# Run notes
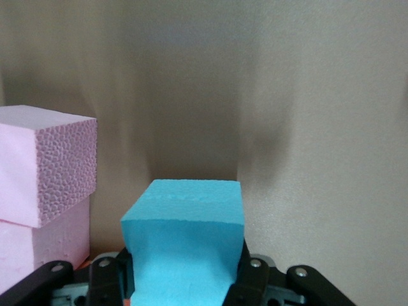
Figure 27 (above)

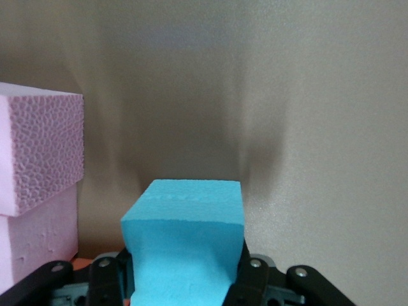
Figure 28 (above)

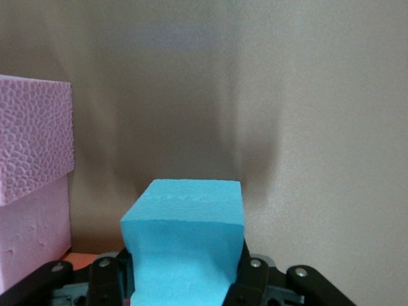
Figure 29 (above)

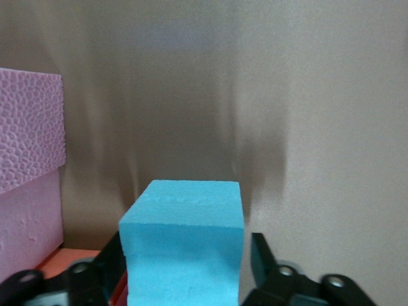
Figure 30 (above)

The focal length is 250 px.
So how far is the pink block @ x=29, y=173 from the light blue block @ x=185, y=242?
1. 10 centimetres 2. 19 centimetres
1

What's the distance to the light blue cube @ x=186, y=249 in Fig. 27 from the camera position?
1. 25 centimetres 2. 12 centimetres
2

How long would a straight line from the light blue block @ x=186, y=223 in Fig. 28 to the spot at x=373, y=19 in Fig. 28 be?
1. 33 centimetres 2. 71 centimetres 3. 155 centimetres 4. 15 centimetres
4

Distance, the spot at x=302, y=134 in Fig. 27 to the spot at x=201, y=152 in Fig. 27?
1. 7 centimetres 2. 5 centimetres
1

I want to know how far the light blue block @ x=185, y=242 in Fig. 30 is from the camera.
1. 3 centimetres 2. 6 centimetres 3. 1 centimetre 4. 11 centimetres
4

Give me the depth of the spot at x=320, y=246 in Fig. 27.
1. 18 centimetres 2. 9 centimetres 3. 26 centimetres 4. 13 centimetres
1

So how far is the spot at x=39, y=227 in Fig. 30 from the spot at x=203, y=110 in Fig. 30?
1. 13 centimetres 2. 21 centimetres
1

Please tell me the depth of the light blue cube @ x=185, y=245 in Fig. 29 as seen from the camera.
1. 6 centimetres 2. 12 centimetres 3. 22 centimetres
2

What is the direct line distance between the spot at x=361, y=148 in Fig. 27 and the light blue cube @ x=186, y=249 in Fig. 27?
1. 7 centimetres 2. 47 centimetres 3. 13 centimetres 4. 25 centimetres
3

